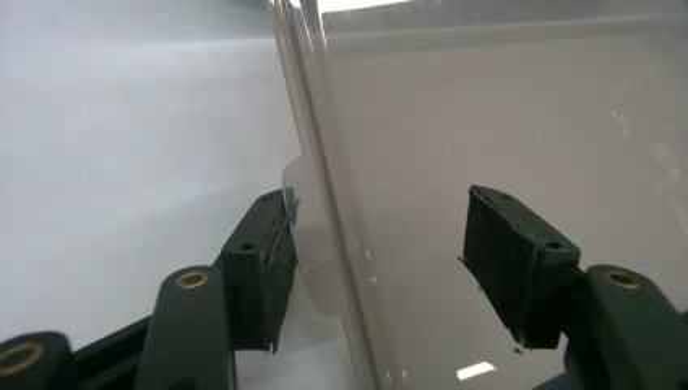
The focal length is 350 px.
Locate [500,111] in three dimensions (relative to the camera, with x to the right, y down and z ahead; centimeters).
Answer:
(7.5, -3.9, 16.6)

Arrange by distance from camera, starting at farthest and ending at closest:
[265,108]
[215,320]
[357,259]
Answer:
[265,108] > [357,259] > [215,320]

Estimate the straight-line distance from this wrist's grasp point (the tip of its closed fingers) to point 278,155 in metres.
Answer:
0.04

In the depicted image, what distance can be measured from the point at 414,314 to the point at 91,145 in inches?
4.59

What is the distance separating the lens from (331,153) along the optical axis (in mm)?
125

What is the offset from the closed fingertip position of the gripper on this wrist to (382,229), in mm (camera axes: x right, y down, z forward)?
(2, 5, 3)

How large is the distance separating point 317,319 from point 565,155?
0.465 ft

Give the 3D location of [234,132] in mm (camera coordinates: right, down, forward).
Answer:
(-40, -23, 129)

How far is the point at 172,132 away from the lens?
12.4 centimetres

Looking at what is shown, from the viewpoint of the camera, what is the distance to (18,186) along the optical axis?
0.10 meters

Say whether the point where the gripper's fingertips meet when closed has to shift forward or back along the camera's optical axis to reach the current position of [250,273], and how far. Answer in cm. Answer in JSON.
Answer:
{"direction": "back", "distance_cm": 4.6}

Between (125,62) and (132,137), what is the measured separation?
35 millimetres

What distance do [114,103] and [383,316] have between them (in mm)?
117

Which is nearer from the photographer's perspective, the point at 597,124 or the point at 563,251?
the point at 563,251

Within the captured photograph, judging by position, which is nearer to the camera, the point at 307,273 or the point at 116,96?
the point at 307,273

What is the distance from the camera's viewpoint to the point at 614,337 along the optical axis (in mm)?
51

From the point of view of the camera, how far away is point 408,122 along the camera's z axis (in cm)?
14.5

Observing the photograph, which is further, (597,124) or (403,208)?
(597,124)

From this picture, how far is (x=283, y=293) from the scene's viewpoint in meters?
0.08

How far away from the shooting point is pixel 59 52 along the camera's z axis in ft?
0.42

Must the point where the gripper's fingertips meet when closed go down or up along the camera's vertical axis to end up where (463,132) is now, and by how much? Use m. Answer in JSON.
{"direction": "up", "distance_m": 0.034}

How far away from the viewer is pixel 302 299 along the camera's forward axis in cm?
9.2

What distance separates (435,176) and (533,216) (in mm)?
60

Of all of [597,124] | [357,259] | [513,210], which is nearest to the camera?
[513,210]

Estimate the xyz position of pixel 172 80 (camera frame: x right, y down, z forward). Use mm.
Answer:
(-65, -43, 133)

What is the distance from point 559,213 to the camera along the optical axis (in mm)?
144

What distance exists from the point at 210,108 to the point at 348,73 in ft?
0.19
